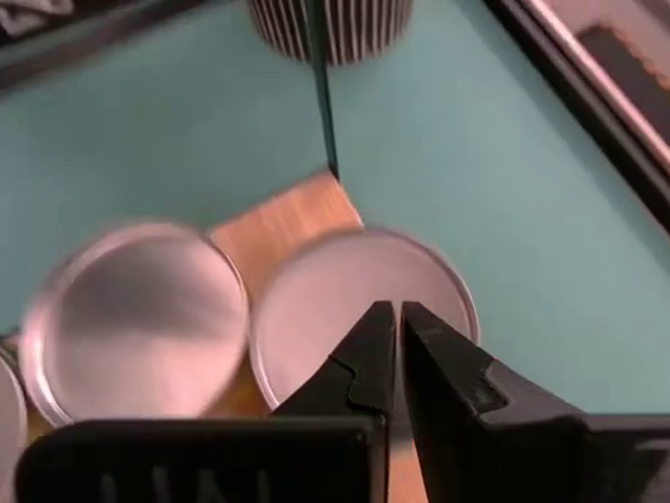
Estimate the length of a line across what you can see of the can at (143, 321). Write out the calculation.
True span ≈ 6.5 cm
Edge pixels: (20, 330), (247, 314)
Span in pixels = √((247 - 20)² + (330 - 314)²) = 228 px
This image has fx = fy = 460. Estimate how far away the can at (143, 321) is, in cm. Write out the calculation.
Distance from the camera = focal length · true span / span in pixels = 460 · 6.5 / 228 = 13.1 cm
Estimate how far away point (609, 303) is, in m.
0.27
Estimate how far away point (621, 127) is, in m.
0.30
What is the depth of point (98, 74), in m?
0.33
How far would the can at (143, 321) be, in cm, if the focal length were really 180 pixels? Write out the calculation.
Distance from the camera = focal length · true span / span in pixels = 180 · 6.5 / 228 = 5.1 cm
